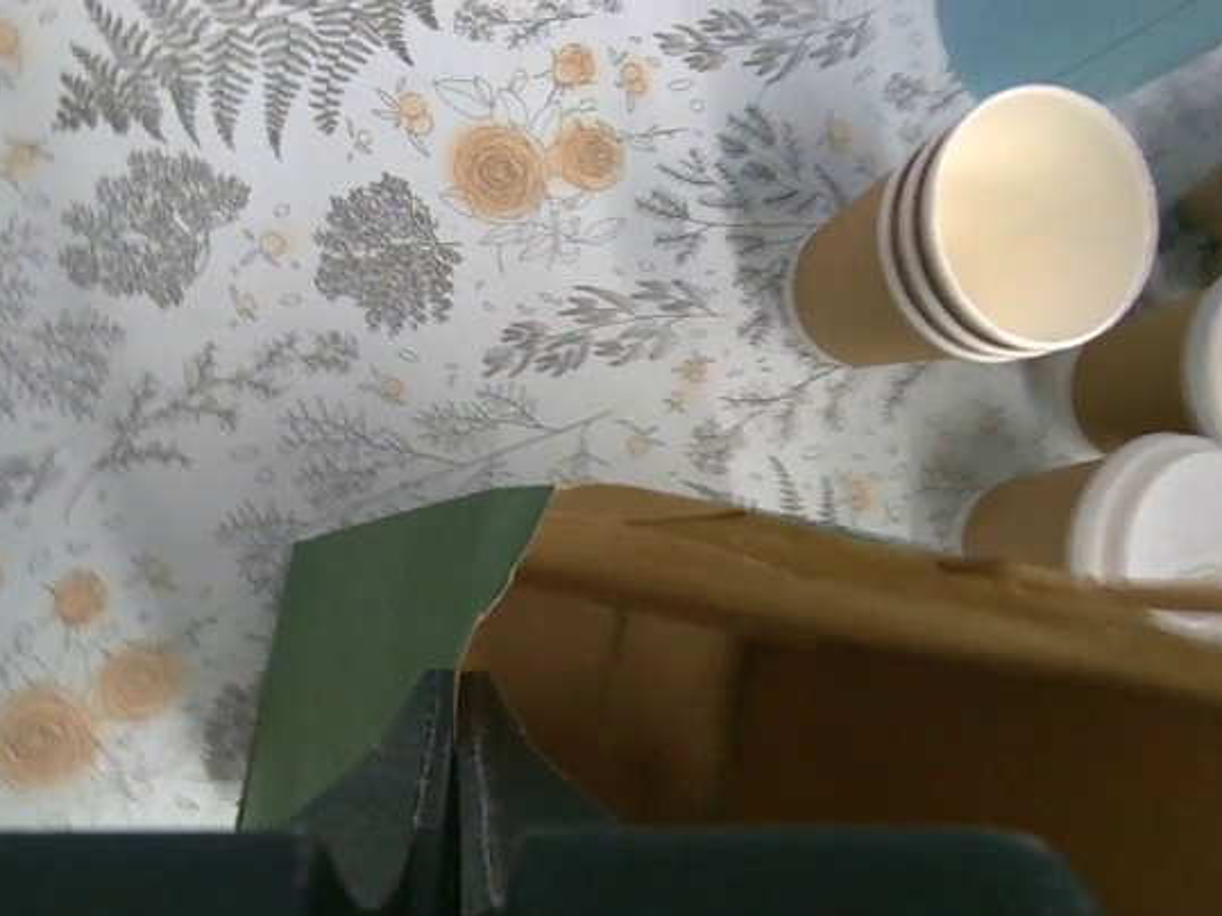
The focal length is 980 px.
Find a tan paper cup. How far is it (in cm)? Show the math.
Position in the image: (1041, 205)
Edges: (1039, 87), (1039, 350)
Apparent span = 350 − 87 = 263 px
Real span ≈ 8.7 cm
Distance from the camera = focal length × real span / apparent span = 980 × 8.7 / 263 = 32.4 cm
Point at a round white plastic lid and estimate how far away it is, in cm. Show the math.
Position in the image: (1175, 515)
Edges: (1177, 436), (1177, 579)
Apparent span = 579 − 436 = 143 px
Real span ≈ 5.3 cm
Distance from the camera = focal length × real span / apparent span = 980 × 5.3 / 143 = 36.3 cm
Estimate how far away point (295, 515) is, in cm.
38.5
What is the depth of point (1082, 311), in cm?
32.6
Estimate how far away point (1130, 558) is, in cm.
35.0
